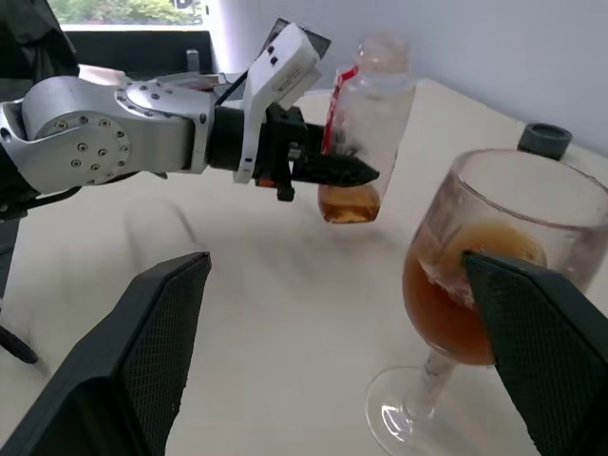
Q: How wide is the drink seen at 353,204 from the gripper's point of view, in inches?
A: About 2.3 in.
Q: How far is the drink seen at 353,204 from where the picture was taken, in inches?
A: The drink seen at 353,204 sits about 14.2 in away.
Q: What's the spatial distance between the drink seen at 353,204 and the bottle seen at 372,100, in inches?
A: roughly 4.2 in
